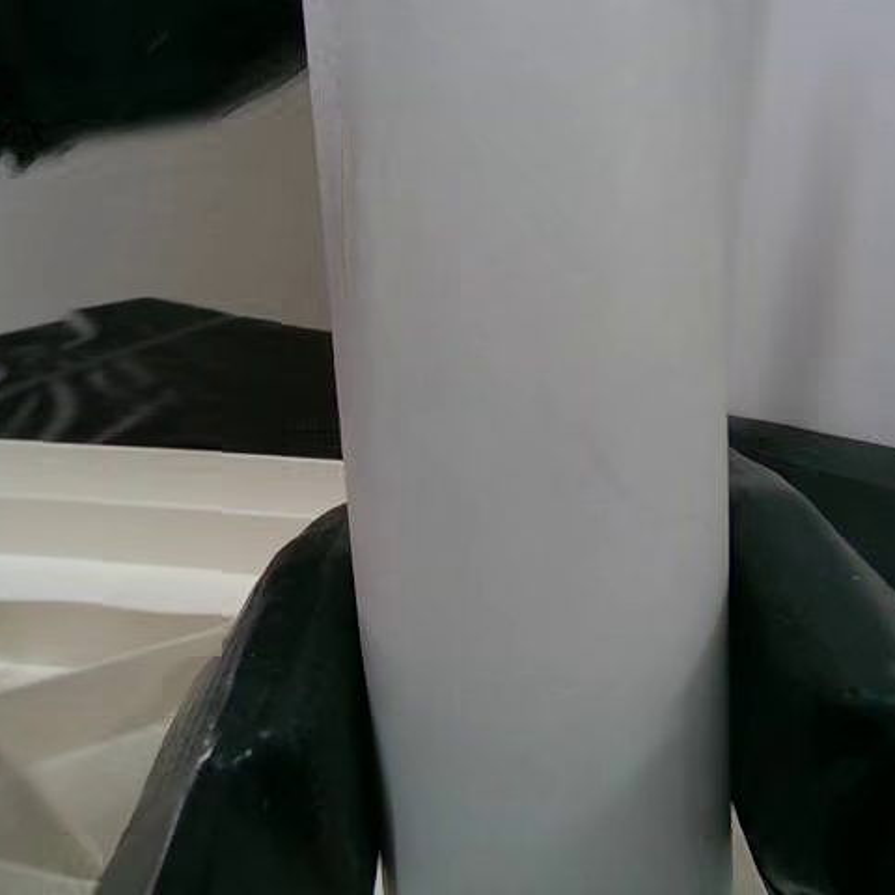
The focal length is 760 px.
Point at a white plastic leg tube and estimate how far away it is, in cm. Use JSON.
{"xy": [528, 153], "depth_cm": 5.7}
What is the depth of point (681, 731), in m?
0.064
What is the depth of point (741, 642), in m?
0.065
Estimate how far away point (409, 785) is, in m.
0.067
